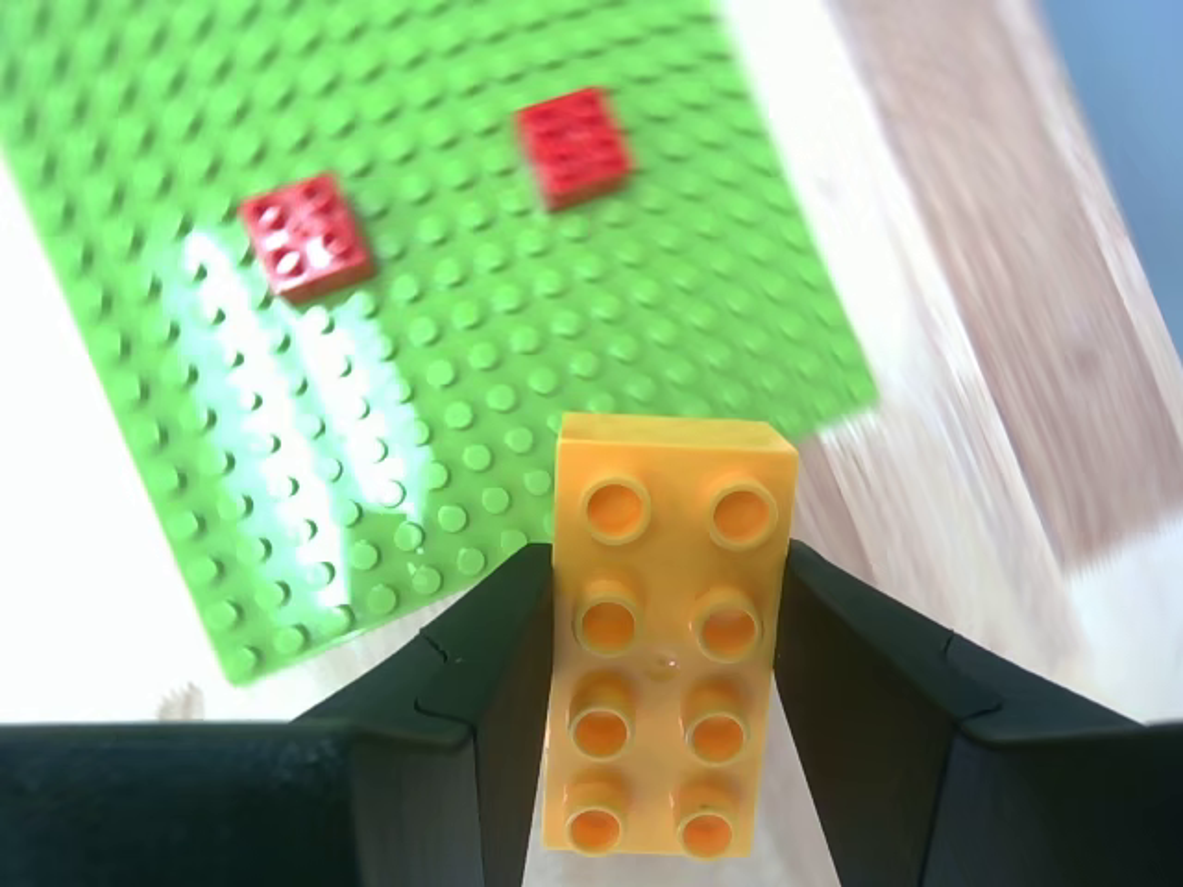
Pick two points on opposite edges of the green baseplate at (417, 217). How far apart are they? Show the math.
Real size ≈ 25.5 cm
Endpoints: (90, 356), (742, 80)
Apparent size = √((742 − 90)² + (356 − 80)²) = 708 px
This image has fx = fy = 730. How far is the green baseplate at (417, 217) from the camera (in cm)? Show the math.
Distance = focal length × real size / apparent size = 730 × 25.5 / 708 = 26.3 cm
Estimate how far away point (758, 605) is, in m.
0.101
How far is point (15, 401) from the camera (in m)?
0.239
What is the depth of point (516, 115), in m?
0.267
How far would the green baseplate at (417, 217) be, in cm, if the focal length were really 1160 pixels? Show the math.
Distance = focal length × real size / apparent size = 1160 × 25.5 / 708 = 41.8 cm
